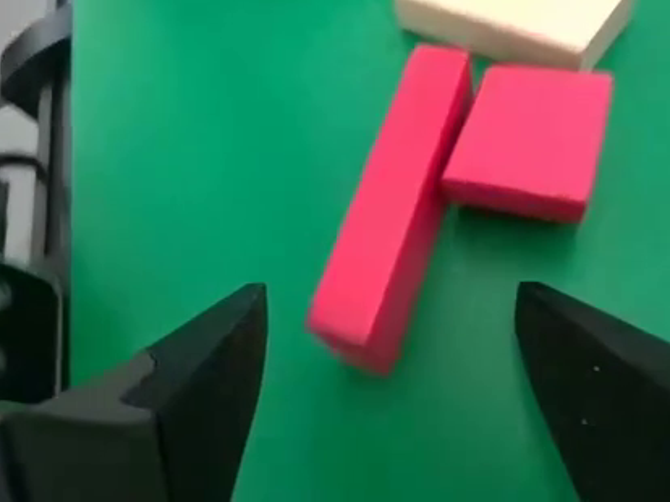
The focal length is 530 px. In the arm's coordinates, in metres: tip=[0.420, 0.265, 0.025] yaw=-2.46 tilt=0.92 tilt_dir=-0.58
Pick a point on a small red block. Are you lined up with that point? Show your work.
Small red block: at (530, 138)
Going straight down, the gripper lands at: (389, 303)
Error right in the picture ≈ 0.033 m
Error up in the picture ≈ 0.035 m
Picture right, in the arm's axes = (cos(yaw), sin(yaw)) = (cos(-2.46), sin(-2.46)) = (-0.777, -0.630)
Picture up, in the arm's axes = (-sin(yaw), cos(yaw)) = (0.630, -0.777)
Move = error right × picture right + error up × picture up = 0.033 × (-0.777, -0.630) + 0.035 × (0.630, -0.777) = (-0.004, -0.048) m
Goal = tip + move = (0.420, 0.265) + (-0.004, -0.048) = (0.416, 0.217) m
Length of the move = √((-0.004)² + (-0.048)²) = 0.048 m
Lined up (within 0.02 m)? 0.048 ≥ 0.02, so no
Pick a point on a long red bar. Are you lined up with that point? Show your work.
Long red bar: at (389, 203)
Going straight down, the gripper lands at: (389, 303)
Error right in the picture ≈ 0.002 m
Error up in the picture ≈ 0.020 m
Picture right, in the arm's axes = (cos(yaw), sin(yaw)) = (cos(-2.46), sin(-2.46)) = (-0.777, -0.630)
Picture up, in the arm's axes = (-sin(yaw), cos(yaw)) = (0.630, -0.777)
Move = error right × picture right + error up × picture up = 0.002 × (-0.777, -0.630) + 0.020 × (0.630, -0.777) = (0.011, -0.017) m
Goal = tip + move = (0.420, 0.265) + (0.011, -0.017) = (0.431, 0.248) m
Length of the move = √(0.011² + (-0.017)²) = 0.02025 m
Lined up (within 0.02 m)? 0.02025 ≥ 0.02, so no
